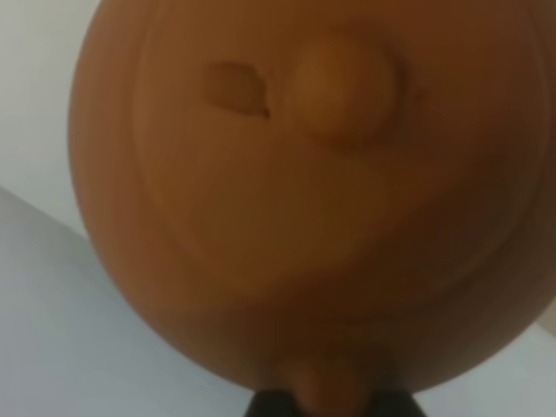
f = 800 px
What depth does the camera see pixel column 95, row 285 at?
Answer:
0.385 metres
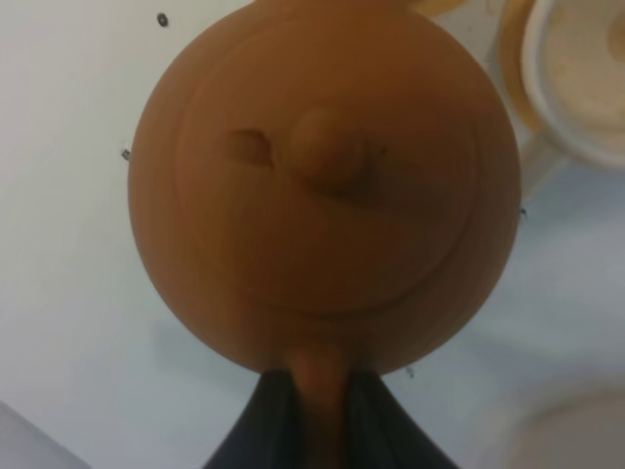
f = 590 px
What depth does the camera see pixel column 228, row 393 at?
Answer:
0.274 metres
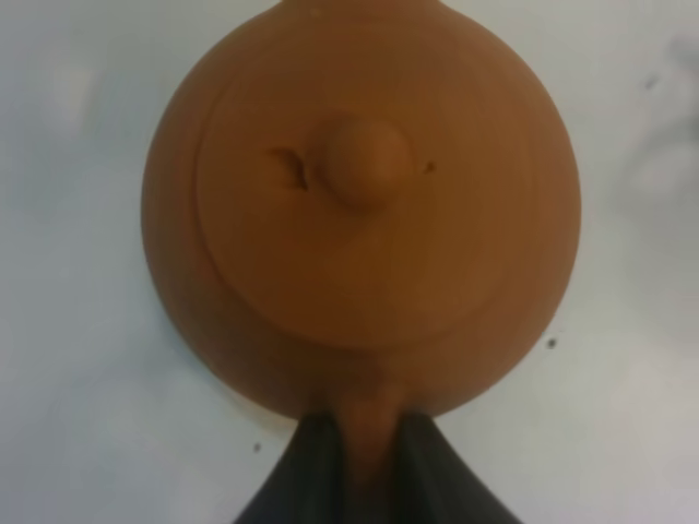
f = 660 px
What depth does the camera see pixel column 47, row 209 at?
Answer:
0.234 metres
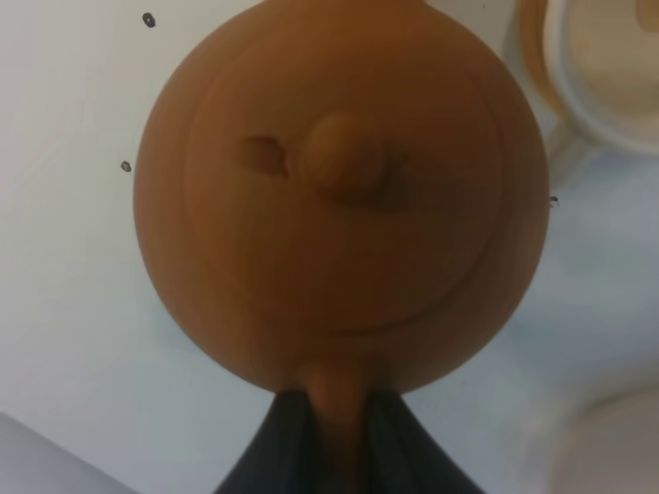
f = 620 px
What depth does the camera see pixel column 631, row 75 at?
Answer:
0.157 metres
